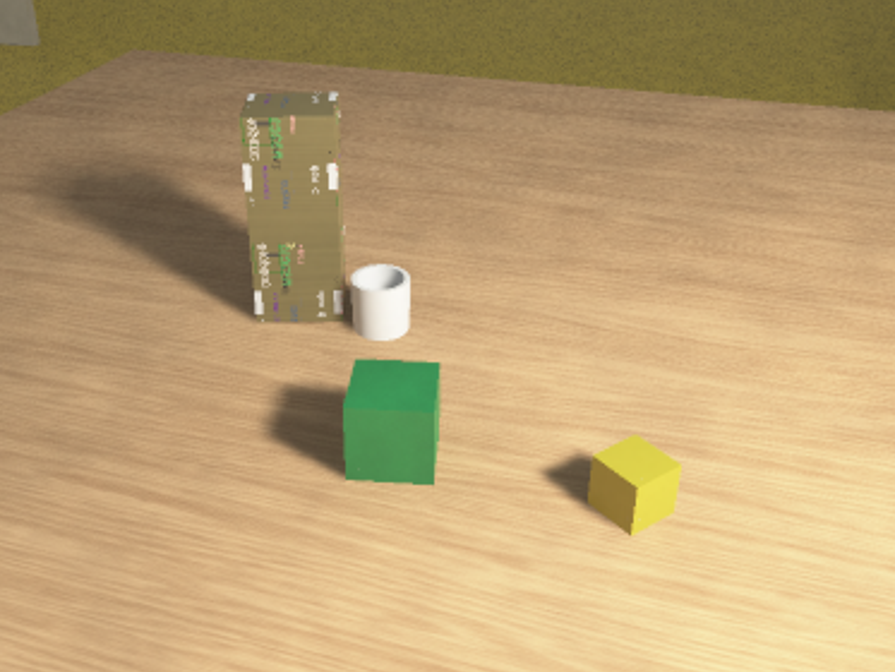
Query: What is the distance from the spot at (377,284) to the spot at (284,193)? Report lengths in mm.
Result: 90
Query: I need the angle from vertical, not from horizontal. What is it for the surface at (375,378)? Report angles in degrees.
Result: 90
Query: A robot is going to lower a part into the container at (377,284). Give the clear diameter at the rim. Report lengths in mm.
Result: 31
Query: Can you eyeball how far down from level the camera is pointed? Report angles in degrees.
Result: 31
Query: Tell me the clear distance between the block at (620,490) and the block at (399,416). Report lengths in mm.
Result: 78
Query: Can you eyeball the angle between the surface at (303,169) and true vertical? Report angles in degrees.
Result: 0
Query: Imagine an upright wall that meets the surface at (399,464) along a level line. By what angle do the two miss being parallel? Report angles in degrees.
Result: 0
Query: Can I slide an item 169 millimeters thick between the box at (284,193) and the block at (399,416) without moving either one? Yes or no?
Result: no
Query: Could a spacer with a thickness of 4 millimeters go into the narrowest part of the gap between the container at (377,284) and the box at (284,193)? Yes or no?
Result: yes
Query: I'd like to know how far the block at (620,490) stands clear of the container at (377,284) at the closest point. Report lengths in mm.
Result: 184
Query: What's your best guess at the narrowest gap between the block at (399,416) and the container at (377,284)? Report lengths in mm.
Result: 92
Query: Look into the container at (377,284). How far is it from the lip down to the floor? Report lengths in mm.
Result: 28
